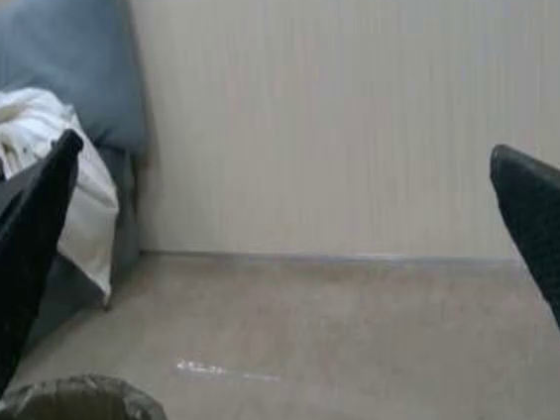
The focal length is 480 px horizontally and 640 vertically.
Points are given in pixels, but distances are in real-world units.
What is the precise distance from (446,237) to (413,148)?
0.17 m

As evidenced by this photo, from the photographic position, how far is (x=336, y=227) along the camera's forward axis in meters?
1.23

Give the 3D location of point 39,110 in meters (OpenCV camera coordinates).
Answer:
(-0.598, -0.185, 1.157)

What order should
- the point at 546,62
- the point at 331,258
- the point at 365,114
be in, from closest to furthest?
the point at 546,62 → the point at 365,114 → the point at 331,258

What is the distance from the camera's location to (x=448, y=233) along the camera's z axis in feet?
3.74

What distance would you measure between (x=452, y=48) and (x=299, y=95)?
0.35m

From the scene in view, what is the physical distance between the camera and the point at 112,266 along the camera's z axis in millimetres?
1298

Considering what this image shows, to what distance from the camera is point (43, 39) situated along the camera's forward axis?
47.92 inches

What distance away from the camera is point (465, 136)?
107.9 cm

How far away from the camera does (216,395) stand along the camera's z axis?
868mm

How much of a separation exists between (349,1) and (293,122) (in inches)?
9.92

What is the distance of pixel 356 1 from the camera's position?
1082 mm

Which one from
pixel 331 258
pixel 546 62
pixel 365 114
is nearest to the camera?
pixel 546 62

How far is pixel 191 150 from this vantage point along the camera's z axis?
130.7 cm

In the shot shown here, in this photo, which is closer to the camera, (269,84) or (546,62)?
(546,62)

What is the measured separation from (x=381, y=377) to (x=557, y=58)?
60.4 centimetres

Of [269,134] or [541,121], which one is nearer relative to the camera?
[541,121]

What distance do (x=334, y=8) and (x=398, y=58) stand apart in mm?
169

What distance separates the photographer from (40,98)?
117.7 centimetres

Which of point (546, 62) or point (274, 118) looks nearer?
point (546, 62)

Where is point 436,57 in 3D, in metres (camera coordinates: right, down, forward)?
(0.339, -0.249, 1.059)

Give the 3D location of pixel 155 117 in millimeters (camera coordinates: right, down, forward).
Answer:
(-347, -193, 1318)

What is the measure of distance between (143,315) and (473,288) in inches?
28.86
